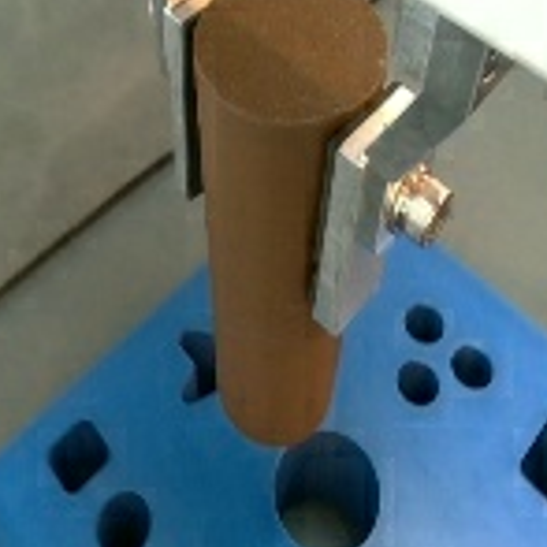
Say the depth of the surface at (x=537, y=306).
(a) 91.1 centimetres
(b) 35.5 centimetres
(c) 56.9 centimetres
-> (b) 35.5 centimetres
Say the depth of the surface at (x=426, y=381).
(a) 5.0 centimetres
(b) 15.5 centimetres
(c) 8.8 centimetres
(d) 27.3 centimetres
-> (d) 27.3 centimetres
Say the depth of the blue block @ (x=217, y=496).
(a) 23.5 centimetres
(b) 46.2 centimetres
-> (a) 23.5 centimetres
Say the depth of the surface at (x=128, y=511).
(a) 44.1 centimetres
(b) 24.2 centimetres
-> (b) 24.2 centimetres
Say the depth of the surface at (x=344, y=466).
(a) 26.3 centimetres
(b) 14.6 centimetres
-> (a) 26.3 centimetres
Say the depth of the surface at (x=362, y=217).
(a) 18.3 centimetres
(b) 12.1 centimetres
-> (b) 12.1 centimetres
